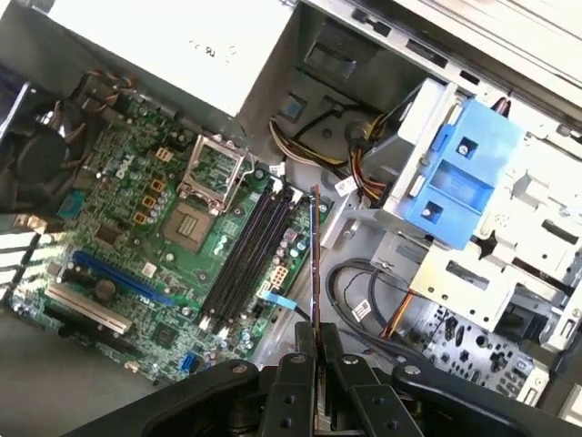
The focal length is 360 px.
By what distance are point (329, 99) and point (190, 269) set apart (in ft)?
0.739

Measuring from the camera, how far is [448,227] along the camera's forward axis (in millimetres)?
213

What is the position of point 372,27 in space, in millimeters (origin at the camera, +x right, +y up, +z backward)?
(48, 115, -211)

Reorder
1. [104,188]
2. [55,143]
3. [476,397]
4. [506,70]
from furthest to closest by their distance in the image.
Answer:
[104,188], [55,143], [506,70], [476,397]

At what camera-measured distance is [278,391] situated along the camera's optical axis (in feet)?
0.306

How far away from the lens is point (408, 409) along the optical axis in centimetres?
10.2

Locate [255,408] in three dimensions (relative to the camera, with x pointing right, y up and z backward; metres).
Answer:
(-0.011, -0.054, -0.105)

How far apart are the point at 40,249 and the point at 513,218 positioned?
0.419 metres

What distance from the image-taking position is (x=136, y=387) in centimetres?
35.2

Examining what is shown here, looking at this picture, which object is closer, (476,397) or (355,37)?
(476,397)

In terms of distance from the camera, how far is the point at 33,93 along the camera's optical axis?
0.222 metres

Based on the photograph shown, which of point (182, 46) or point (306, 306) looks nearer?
point (182, 46)

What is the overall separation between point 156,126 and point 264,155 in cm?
11.1

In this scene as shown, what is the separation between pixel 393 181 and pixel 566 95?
0.149 metres

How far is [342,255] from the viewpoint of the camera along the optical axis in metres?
0.382

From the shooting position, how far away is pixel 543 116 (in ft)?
0.707

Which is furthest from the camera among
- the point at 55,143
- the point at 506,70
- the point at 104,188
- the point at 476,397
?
the point at 104,188

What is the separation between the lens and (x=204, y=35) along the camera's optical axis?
0.713ft

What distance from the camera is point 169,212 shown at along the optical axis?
36.2cm

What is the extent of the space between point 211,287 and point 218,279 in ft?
0.043

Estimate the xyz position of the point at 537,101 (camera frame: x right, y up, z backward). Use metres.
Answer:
(0.147, 0.072, -0.212)

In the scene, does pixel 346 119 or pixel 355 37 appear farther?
pixel 346 119

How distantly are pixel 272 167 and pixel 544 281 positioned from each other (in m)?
0.250
